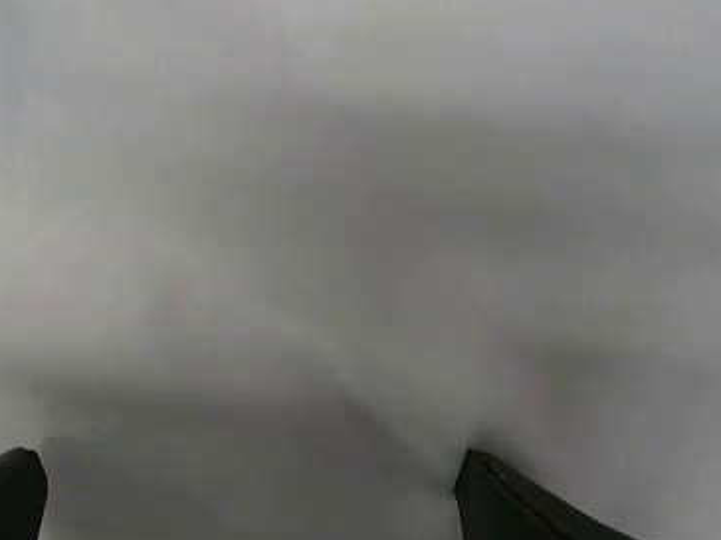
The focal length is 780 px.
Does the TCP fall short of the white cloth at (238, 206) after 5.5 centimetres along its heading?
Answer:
no
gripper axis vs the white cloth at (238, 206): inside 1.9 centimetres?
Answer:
no
